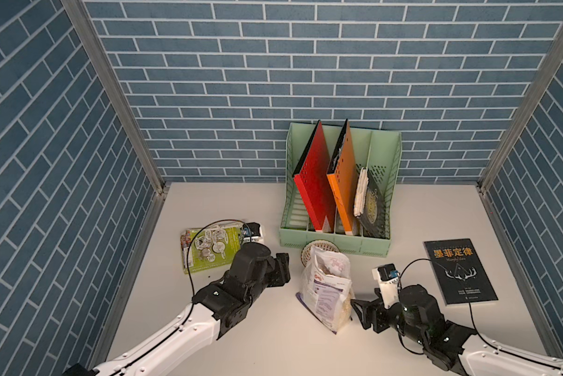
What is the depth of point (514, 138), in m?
1.099
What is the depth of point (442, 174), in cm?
124.9
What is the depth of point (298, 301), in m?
0.941
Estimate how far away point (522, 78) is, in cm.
96.6
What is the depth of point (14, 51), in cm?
65.1
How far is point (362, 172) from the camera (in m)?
0.952
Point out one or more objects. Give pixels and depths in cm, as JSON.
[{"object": "orange folder", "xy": [344, 181], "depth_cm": 93.5}, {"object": "mint green file organizer", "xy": [380, 149], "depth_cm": 105.0}, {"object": "red folder", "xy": [313, 181], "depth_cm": 87.6}, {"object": "dark patterned book in organizer", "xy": [375, 219], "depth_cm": 101.6}]
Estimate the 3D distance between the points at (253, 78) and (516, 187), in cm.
88.4
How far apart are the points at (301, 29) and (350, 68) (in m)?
0.167
